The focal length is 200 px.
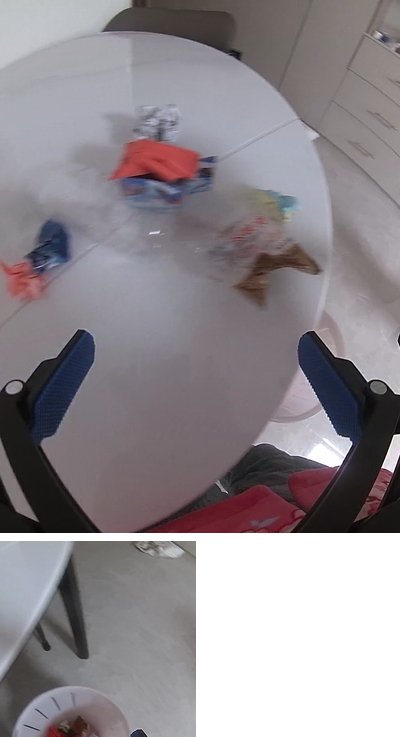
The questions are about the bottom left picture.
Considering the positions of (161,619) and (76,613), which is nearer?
(76,613)

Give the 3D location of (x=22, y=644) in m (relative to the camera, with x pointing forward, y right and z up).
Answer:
(0.209, -0.083, -0.005)

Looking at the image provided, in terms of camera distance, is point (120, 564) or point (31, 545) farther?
point (120, 564)

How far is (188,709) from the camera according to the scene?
910 millimetres

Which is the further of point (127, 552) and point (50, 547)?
point (127, 552)

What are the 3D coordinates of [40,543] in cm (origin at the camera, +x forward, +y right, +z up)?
(29.4, -8.3, 16.2)

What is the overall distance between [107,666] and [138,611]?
1.331 ft

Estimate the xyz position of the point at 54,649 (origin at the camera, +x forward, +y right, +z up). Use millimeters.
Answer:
(1012, -226, -52)

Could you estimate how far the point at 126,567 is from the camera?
53.20 inches

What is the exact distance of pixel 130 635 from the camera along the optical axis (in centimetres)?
108.1

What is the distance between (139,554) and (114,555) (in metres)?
0.212

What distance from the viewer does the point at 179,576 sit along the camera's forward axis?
4.457ft

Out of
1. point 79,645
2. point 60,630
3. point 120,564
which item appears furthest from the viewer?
point 120,564

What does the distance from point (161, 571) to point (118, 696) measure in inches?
38.17

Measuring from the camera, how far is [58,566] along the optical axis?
0.265 m

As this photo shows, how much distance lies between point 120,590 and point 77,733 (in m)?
0.939

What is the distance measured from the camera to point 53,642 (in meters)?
1.031

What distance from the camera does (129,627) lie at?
1.107 metres

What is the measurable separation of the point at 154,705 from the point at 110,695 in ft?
0.753

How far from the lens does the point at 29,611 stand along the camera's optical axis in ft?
0.735

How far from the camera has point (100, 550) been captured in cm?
144.1

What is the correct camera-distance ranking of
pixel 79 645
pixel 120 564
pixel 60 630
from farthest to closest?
pixel 120 564 → pixel 60 630 → pixel 79 645

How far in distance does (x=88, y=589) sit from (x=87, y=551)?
1.375ft
